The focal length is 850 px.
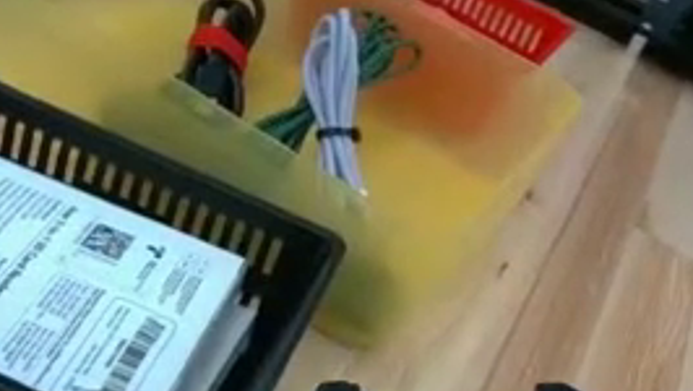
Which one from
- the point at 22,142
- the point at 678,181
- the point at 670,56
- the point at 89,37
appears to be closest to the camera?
the point at 22,142

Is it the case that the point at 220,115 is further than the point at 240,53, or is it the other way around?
the point at 240,53

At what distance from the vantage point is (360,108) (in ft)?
1.556

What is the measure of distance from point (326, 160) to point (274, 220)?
0.077 meters

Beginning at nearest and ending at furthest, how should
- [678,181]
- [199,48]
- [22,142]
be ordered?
1. [22,142]
2. [199,48]
3. [678,181]

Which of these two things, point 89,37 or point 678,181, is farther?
point 678,181

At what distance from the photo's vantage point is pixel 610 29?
73.8 cm

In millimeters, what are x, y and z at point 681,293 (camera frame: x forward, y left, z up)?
(431, -175, -51)

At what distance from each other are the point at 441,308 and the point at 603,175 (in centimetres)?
20.2

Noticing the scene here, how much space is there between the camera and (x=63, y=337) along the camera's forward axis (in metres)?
0.235

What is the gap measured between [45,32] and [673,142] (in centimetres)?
43.3

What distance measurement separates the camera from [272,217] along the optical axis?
11.19 inches

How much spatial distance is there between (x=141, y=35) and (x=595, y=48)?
0.391 metres

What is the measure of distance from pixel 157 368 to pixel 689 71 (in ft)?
2.007

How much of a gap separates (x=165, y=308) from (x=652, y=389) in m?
0.221

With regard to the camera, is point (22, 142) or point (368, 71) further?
point (368, 71)

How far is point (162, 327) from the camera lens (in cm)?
24.8

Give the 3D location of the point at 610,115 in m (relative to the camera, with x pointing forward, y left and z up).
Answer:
(0.593, -0.186, 0.055)

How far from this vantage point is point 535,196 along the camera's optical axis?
463 millimetres

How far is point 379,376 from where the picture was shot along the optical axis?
0.314 meters

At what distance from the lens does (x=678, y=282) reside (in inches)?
17.30

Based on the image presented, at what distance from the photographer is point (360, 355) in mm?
320

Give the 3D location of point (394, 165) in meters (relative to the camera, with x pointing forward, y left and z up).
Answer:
(0.440, -0.025, 0.015)
